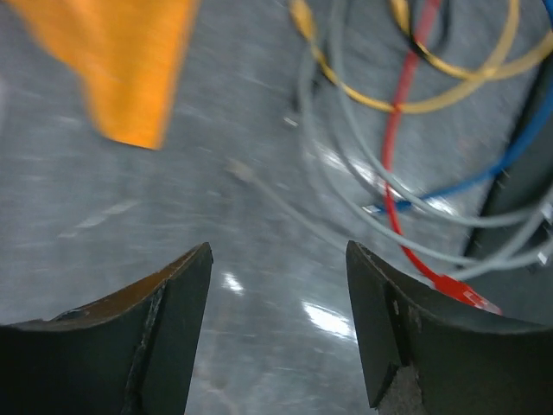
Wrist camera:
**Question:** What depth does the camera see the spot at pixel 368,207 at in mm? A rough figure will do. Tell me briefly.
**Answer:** Roughly 303 mm.

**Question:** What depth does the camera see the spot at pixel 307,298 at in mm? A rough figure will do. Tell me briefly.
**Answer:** Roughly 299 mm.

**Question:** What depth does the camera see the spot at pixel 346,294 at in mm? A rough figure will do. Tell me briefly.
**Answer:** Roughly 301 mm.

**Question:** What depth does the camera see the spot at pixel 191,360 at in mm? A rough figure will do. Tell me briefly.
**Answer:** Roughly 119 mm.

